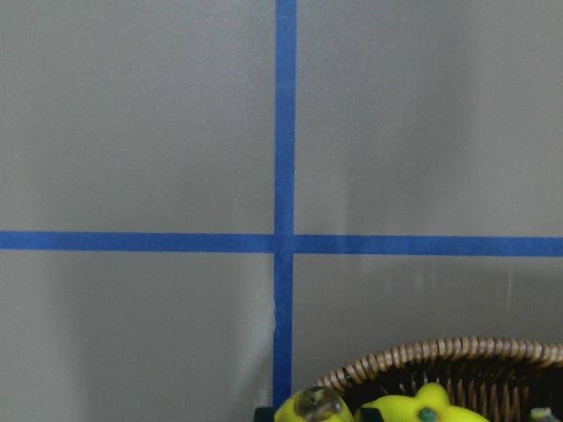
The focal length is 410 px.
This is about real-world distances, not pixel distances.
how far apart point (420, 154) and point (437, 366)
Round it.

About 10 cm.

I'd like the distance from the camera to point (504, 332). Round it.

About 21 cm.

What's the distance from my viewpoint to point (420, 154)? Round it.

About 20 cm.

